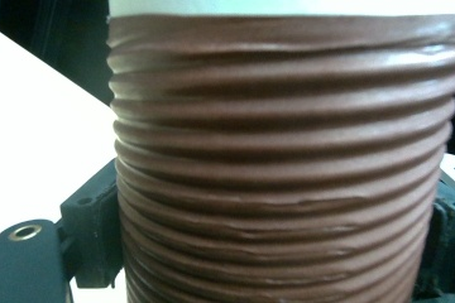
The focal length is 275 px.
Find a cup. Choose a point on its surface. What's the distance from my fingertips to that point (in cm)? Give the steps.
Where the fingertips would meet: at (251, 169), depth ~ 11.4 cm
Cup: at (282, 157), depth ~ 4.6 cm
Forward = object depth - fingertip depth = 4.6 - 11.4 = -6.8 cm
Right of the fingertips ~ 0.0 cm
Down from the fingertips ~ -0.7 cm
Distance = sqrt(forward**2 + right**2 + down**2) = sqrt((-6.8)**2 + 0.0**2 + (-0.7)**2) = 6.8 cm
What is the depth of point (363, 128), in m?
0.05
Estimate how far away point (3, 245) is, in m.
0.06
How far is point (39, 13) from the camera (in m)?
0.90
